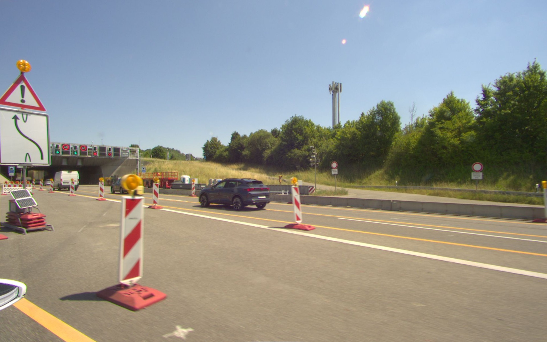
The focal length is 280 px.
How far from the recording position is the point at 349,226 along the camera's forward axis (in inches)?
351

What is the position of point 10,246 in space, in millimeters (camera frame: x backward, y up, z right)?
(-7935, -1925, -7482)

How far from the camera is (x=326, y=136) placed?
6139 cm

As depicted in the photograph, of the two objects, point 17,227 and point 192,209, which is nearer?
point 17,227

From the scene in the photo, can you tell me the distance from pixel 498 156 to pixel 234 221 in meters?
30.7

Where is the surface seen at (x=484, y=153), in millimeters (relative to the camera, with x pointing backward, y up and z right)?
(-29103, 2254, 21888)

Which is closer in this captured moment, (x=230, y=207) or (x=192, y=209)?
(x=192, y=209)

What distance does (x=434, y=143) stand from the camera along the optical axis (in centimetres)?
3415

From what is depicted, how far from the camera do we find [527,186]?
22723 mm

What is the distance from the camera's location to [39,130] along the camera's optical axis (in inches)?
350

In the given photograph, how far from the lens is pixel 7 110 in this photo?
8.26 metres

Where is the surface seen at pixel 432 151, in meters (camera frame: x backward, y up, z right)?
(-35.17, 2.96, 19.94)

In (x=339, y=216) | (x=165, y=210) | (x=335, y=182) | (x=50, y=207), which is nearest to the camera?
(x=339, y=216)

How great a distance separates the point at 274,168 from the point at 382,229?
177 feet

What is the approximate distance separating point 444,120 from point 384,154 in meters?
11.1

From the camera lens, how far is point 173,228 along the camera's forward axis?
8.32 meters

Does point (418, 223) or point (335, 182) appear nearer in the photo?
point (418, 223)

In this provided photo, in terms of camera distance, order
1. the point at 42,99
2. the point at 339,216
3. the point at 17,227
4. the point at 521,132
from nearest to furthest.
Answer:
1. the point at 17,227
2. the point at 42,99
3. the point at 339,216
4. the point at 521,132

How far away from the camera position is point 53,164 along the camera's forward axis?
9.07 meters

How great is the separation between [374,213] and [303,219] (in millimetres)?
4388

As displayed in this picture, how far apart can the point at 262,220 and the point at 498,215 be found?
33.2 feet

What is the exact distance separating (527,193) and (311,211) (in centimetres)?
1703

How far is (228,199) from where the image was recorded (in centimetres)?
1393
